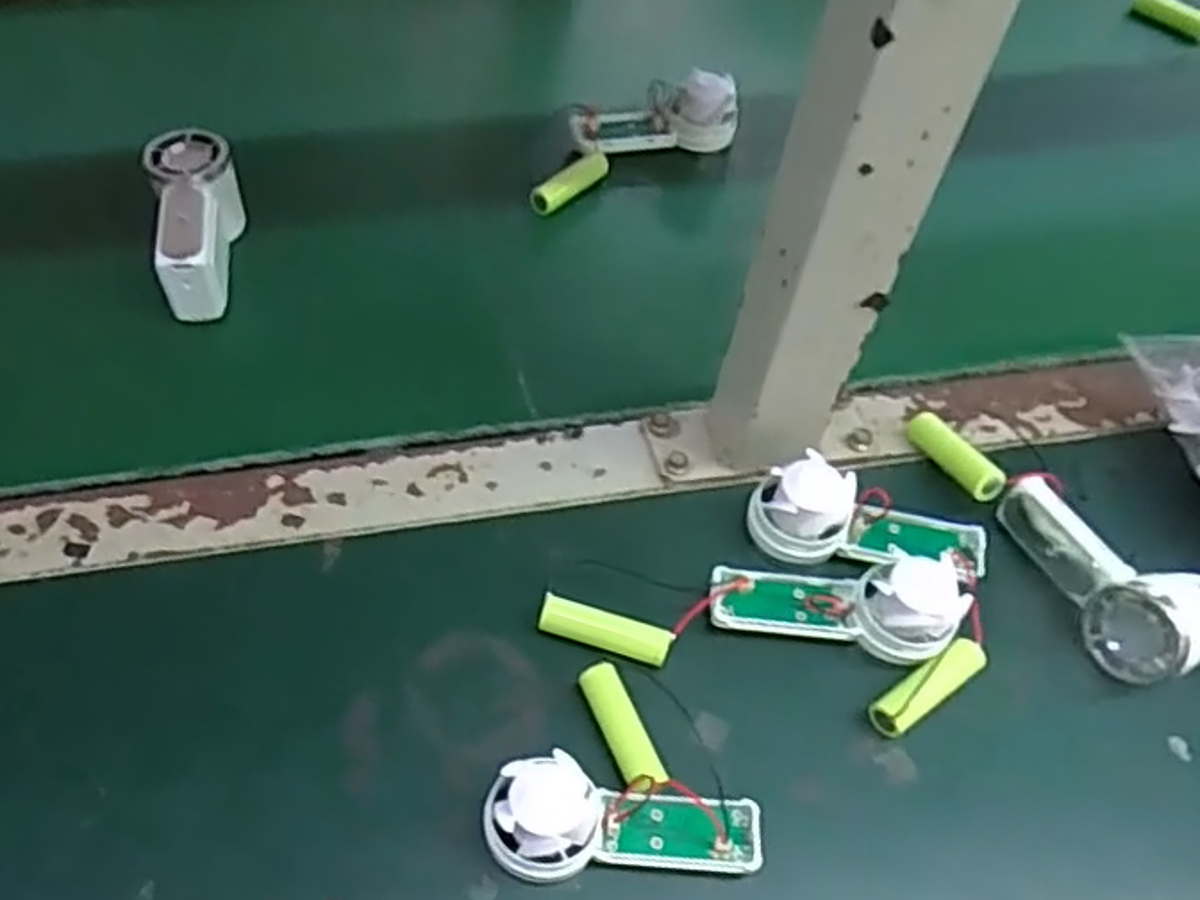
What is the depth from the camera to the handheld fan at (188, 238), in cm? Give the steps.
Edge pixels: (188, 128), (208, 323)
Actual size across the line of sight ≈ 9.6 cm
Apparent size = √((208 − 188)² + (323 − 128)²) = 196 px
Focal length ≈ 1000 px
Depth = focal length × actual size ÷ apparent size = 1000 × 9.6 ÷ 196 = 49.0 cm
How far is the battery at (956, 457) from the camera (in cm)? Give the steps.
Edge pixels: (910, 418), (999, 495)
Actual size across the line of sight ≈ 5.2 cm
Apparent size = √((999 − 910)² + (495 − 418)²) = 118 px
Depth = focal length × actual size ÷ apparent size = 1000 × 5.2 ÷ 118 = 44.1 cm
